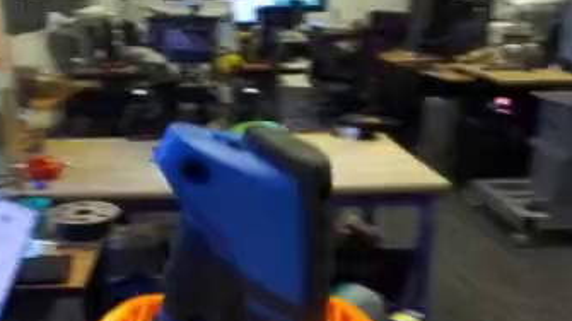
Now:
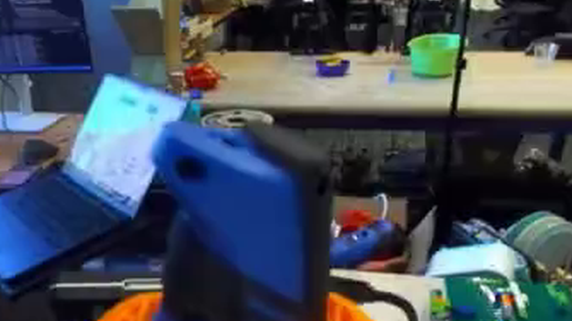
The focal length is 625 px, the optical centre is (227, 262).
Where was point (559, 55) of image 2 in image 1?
[360, 137]
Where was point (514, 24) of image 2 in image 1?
[325, 101]
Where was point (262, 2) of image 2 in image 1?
[96, 87]
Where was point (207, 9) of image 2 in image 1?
[41, 93]
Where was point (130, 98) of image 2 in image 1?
out of view
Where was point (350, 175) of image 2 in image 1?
hidden
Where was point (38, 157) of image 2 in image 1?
out of view
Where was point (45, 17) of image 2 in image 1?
out of view
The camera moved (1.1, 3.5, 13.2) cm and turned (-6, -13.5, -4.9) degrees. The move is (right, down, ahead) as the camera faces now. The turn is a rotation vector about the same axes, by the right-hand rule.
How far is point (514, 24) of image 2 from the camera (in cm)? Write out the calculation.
In image 1: (325, 101)
Lens distortion: small
Corrected for the turn = (325, 101) rotated by (6, 13.5, 4.9) degrees = (510, 31)
Parallax in y = 31 - 24 = 7 px, too small to triangulate
Estimated depth ≈ 587.7 cm
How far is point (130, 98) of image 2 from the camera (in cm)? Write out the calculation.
In image 1: out of view, so can't triangulate
Estimated depth ≈ 117.8 cm
